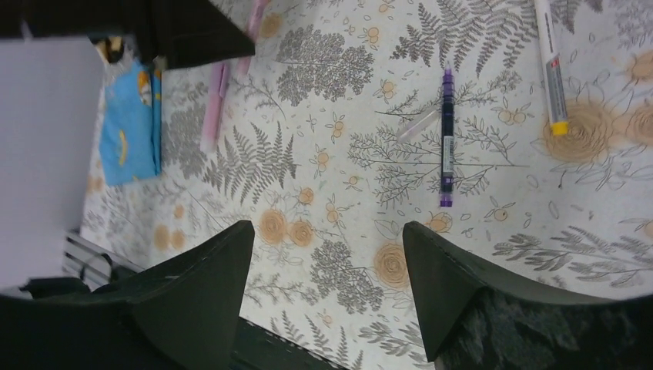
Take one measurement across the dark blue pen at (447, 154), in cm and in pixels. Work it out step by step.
True span ~ 12.2 cm
Edges: (447, 63), (447, 206)
Apparent span = 206 - 63 = 143 px
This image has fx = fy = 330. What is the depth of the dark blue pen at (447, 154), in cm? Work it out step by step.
Distance = focal length * true span / apparent span = 330 * 12.2 / 143 = 28.2 cm
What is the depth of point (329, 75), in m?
0.348
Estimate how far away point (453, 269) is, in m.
0.091
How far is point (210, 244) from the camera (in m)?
0.113
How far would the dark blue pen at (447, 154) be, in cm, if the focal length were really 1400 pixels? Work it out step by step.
Distance = focal length * true span / apparent span = 1400 * 12.2 / 143 = 119.4 cm
